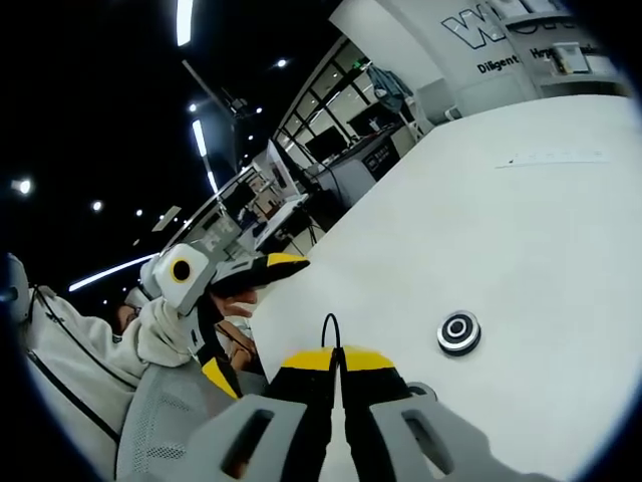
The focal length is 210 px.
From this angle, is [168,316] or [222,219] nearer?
[168,316]

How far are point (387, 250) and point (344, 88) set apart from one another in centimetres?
397.4

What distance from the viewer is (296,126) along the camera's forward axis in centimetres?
461.0

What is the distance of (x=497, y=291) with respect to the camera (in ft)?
0.558

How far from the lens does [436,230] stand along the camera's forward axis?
31.8cm

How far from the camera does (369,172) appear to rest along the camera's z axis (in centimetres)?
206.3

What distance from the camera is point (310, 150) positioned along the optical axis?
2576 millimetres

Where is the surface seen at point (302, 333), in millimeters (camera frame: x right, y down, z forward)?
(-51, 149, 338)

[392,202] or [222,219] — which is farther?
[222,219]

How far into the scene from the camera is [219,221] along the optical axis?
4714 millimetres

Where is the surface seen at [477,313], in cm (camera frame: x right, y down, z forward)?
(14.8, 6.8, 17.0)

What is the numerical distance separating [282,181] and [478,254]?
78.7 centimetres

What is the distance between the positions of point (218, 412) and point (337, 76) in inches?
169.56

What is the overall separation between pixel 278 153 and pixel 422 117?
6.865 feet

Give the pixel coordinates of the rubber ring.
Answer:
[328,316]

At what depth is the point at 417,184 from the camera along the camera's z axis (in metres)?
0.501

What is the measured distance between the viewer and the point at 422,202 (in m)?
0.415
